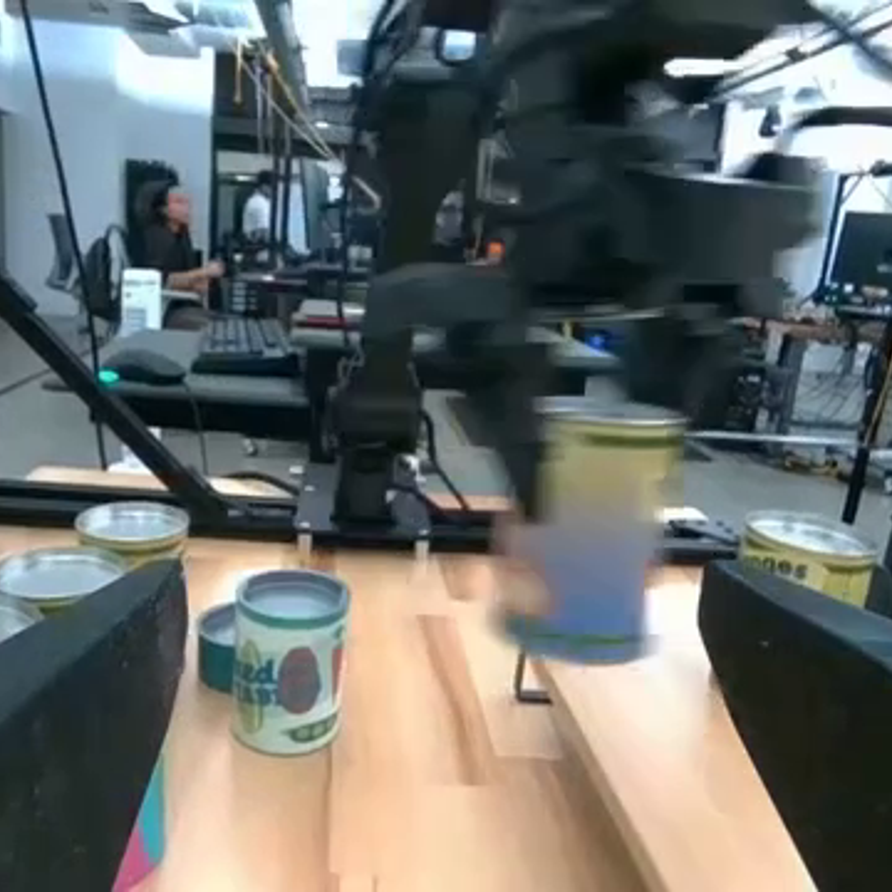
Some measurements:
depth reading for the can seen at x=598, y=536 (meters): 0.310
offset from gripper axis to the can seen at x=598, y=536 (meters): right by 0.074; down by 0.083
